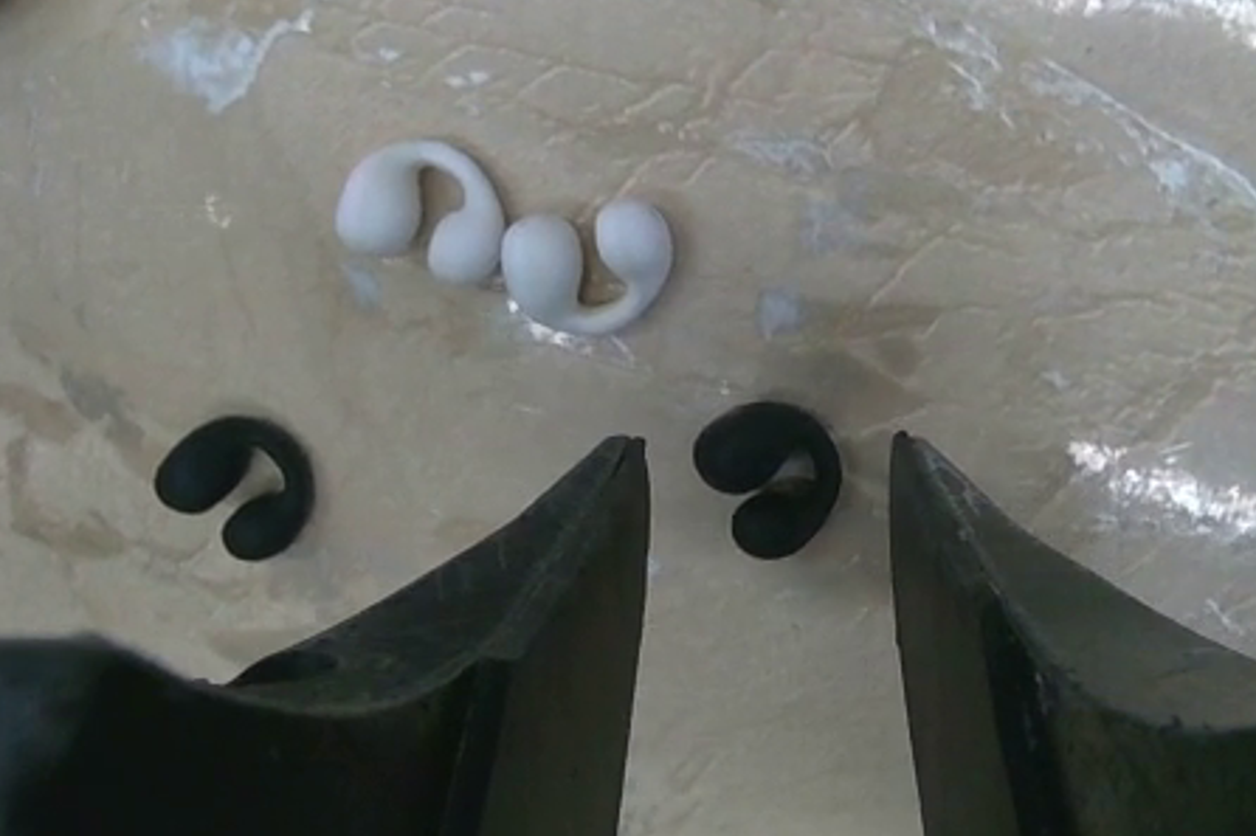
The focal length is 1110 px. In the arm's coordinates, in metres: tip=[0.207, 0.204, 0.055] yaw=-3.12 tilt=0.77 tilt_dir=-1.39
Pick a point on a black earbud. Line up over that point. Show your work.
Black earbud: at (744, 451)
Spot straight below the gripper: (804, 410)
Gap right in the picture ≈ -0.009 m
Gap up in the picture ≈ -0.007 m
Picture right, in the arm's axes = (cos(yaw), sin(yaw)) = (cos(-3.12), sin(-3.12)) = (-1.000, -0.022)
Picture up, in the arm's axes = (-sin(yaw), cos(yaw)) = (0.022, -1.000)
Move = gap right × picture right + gap up × picture up = -0.009 × (-1.000, -0.022) + (-0.007) × (0.022, -1.000) = (0.009, 0.007) m
New position = tip + move = (0.207, 0.204) + (0.009, 0.007) = (0.216, 0.211) m
Length of the move = √(0.009² + 0.007²) = 0.011 m
Lined up before moving (within 0.02 m)? 0.011 < 0.02, so yes
